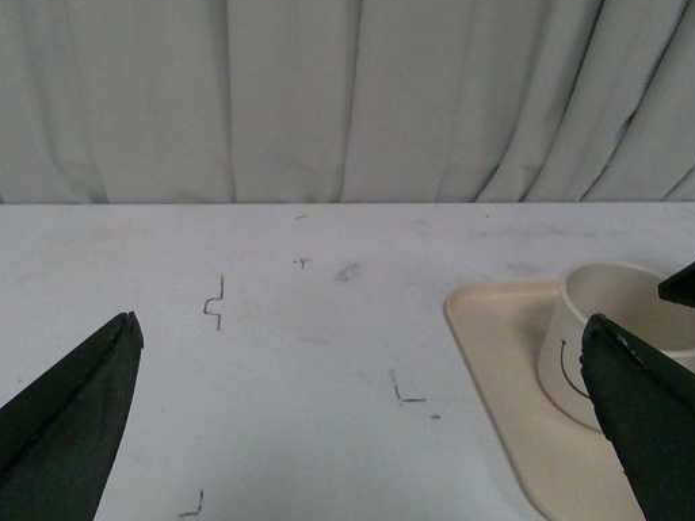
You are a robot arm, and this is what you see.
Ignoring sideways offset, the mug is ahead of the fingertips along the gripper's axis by 23.2 cm.
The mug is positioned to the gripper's right.
